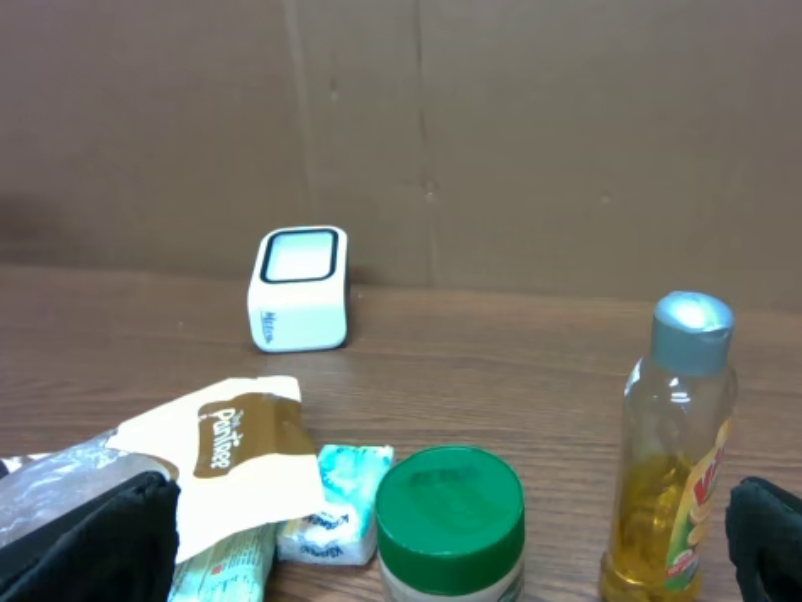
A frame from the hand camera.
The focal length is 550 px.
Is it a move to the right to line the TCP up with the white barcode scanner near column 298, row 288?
no
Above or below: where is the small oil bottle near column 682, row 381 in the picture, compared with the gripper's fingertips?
above
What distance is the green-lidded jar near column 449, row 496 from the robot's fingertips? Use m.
approx. 0.146 m
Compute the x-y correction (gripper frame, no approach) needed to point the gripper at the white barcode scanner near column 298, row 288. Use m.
left: 0.158 m, then down: 0.129 m
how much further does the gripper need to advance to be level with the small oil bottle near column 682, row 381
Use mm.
approx. 117 mm
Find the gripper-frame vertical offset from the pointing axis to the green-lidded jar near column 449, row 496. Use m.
down: 0.101 m
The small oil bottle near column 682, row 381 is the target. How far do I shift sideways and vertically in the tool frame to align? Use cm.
right: 8.7 cm, then down: 5.0 cm
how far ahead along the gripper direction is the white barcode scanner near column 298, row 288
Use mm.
approx. 397 mm
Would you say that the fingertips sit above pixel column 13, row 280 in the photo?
no
